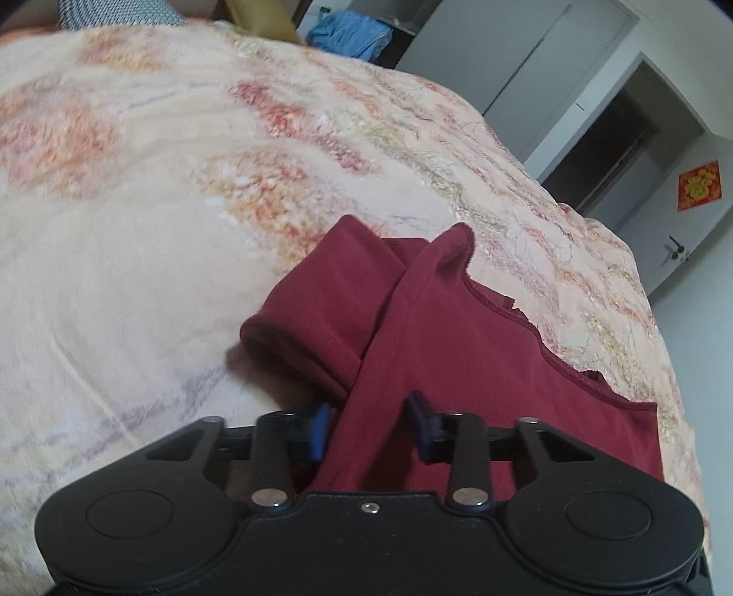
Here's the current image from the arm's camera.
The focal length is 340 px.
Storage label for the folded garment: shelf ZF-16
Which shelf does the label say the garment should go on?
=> Shelf ZF-16
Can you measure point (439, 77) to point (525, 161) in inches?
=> 37.3 inches.
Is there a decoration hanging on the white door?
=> Yes, a red and gold decoration is on the door.
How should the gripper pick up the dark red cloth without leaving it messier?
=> Pinch a folded edge gently and lift slowly so the cloth doesn't snag or drag the bedding along.
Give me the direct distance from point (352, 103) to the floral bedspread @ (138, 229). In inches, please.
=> 21.9 inches.
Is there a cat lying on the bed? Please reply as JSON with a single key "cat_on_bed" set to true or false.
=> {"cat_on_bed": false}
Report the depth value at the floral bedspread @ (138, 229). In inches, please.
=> 6.1 inches.
